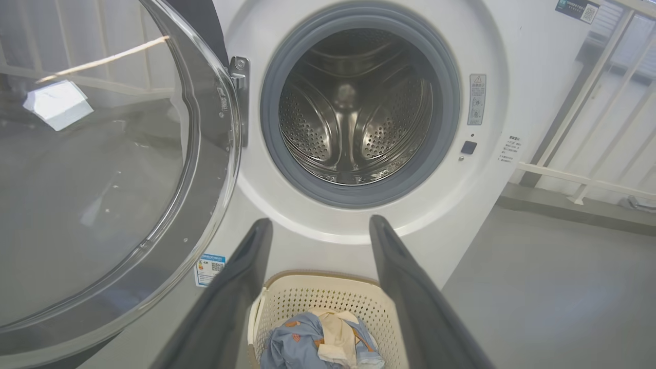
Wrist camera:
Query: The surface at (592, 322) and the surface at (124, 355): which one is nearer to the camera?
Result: surface at (124, 355)
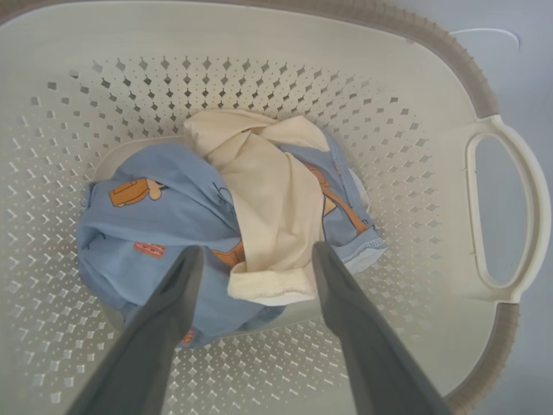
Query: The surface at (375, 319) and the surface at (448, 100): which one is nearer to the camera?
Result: surface at (375, 319)
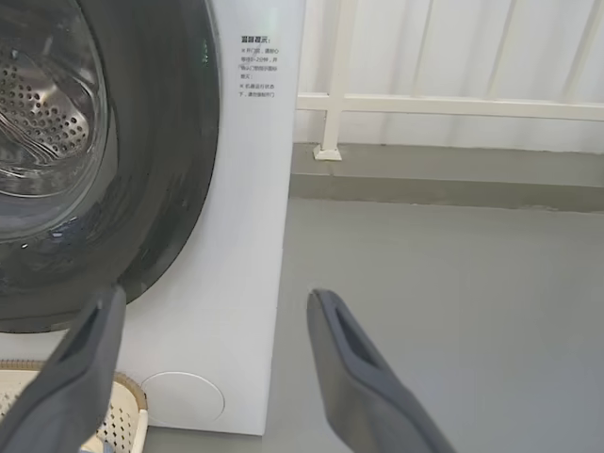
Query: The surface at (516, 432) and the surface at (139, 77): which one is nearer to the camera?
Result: surface at (139, 77)
